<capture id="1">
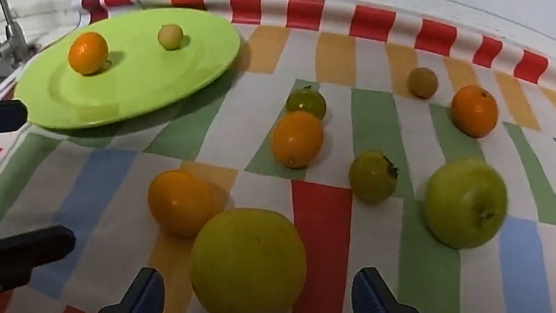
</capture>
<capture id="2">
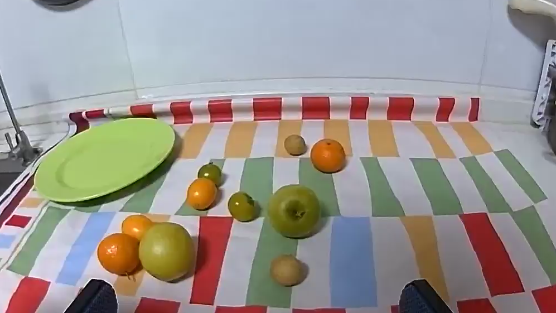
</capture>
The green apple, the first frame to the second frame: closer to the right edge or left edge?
Left edge.
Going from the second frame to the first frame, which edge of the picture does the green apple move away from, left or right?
Left.
